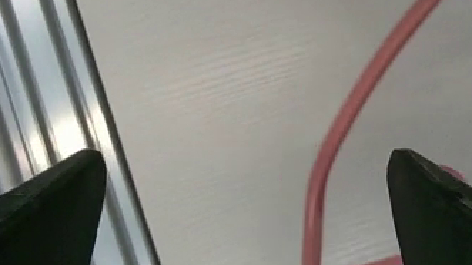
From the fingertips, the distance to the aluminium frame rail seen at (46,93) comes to 28.0 cm.
